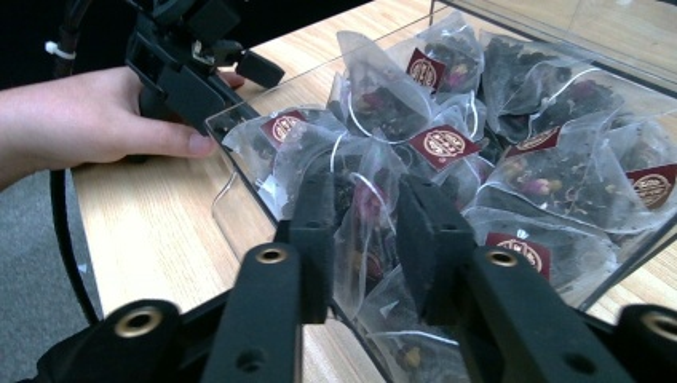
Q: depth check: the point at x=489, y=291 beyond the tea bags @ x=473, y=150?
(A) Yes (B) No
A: B
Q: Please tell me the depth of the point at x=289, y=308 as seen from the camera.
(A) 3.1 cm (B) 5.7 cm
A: B
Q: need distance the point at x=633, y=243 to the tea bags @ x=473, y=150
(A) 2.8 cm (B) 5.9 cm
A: B
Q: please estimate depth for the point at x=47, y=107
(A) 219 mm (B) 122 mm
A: A
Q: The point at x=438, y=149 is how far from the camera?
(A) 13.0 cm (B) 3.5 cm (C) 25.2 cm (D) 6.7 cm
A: A
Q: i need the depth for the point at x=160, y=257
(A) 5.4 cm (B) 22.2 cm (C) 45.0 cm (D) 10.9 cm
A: B
